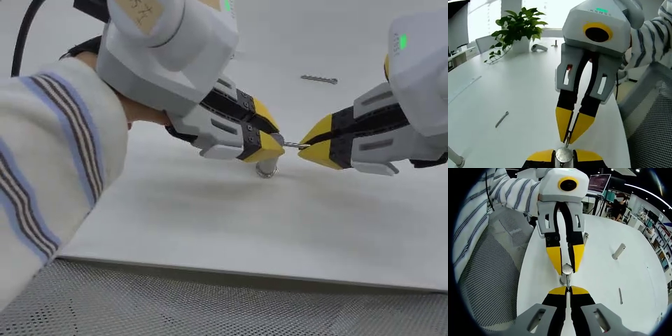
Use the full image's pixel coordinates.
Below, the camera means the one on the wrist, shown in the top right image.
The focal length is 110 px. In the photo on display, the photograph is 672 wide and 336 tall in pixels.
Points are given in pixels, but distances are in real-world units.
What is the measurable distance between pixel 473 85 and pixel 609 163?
525 mm

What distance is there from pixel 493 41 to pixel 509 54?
0.74 meters

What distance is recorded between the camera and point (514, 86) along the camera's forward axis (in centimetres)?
35.8

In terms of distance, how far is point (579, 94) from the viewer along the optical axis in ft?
1.06

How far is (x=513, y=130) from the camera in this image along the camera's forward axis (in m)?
0.20

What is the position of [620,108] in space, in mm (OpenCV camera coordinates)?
(170, 63, 275)

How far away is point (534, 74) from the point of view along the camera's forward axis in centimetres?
43.7

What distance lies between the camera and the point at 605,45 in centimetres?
10.7

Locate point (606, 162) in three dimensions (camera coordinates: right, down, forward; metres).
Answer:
(0.081, 0.130, 0.144)

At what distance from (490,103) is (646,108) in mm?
417

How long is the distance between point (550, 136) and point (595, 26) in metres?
0.19

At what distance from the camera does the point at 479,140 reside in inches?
6.56

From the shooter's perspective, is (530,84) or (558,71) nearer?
(558,71)

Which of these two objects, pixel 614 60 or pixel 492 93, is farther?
pixel 492 93

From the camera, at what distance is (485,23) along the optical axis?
248.4 centimetres

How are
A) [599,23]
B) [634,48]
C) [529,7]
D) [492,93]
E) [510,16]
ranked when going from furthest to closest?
[529,7] → [510,16] → [492,93] → [634,48] → [599,23]

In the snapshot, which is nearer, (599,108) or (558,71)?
(558,71)

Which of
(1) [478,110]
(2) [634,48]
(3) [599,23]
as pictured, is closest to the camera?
(3) [599,23]

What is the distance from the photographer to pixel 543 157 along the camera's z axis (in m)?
0.08

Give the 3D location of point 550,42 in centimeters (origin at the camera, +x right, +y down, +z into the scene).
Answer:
(-11.7, -50.6, 127.9)

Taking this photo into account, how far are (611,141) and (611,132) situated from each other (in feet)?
0.08

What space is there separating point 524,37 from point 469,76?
45.2 cm

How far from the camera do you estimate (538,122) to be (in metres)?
0.22
